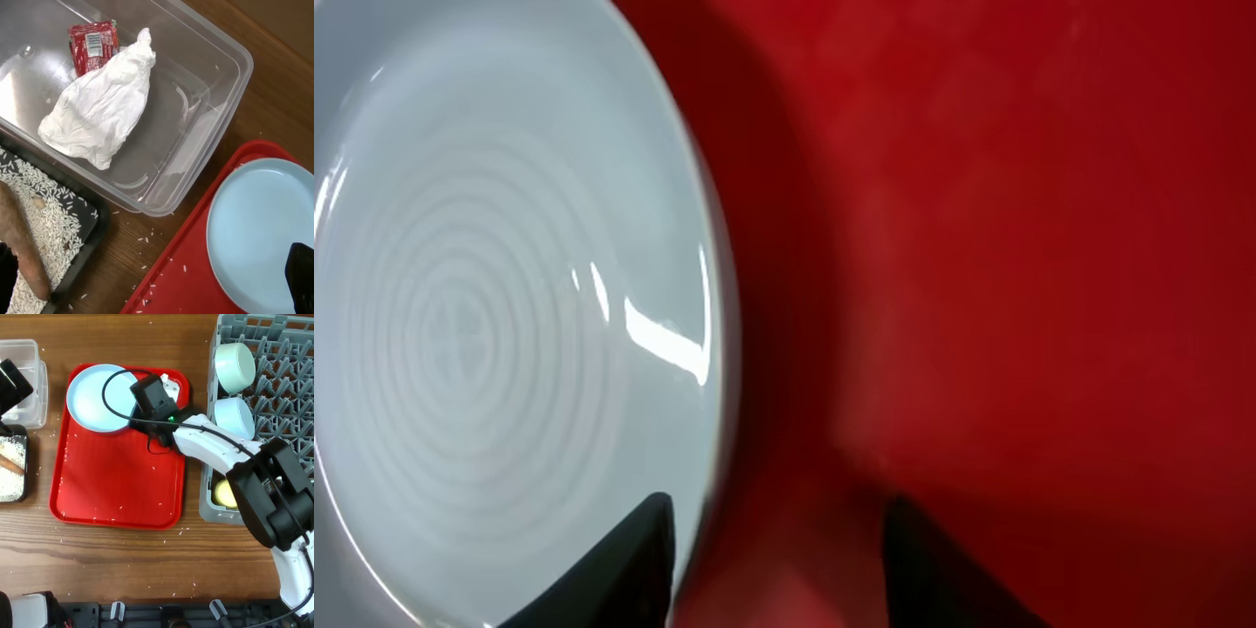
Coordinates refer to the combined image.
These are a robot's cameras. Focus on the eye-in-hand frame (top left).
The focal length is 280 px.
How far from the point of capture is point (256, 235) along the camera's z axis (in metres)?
0.346

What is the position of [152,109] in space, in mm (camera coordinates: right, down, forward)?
(-6, -58, 349)

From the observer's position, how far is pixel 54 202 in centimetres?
30.1

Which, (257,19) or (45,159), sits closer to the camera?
(45,159)

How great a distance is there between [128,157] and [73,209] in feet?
0.276

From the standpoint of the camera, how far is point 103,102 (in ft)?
0.978

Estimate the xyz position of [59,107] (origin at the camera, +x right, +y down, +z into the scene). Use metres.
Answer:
(-0.107, -0.054, 0.306)

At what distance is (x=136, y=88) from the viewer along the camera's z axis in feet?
0.984

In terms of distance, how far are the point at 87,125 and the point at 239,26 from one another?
273 millimetres

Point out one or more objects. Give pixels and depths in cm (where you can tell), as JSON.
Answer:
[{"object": "black tray", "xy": [93, 217], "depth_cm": 30.8}, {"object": "crumpled white paper", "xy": [104, 100], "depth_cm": 29.8}, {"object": "red wrapper", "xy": [92, 45], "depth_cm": 31.5}, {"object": "clear tub", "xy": [221, 71]}, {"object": "brown food stick", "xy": [12, 231], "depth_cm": 26.2}]

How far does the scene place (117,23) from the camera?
34.7 cm

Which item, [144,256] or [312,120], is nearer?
[144,256]

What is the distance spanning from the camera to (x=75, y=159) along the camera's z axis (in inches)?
12.30

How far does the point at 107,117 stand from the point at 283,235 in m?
0.260

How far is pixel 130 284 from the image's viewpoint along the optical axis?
1.003ft

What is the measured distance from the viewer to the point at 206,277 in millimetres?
324

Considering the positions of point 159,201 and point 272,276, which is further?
point 272,276

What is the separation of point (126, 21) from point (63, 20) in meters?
0.081
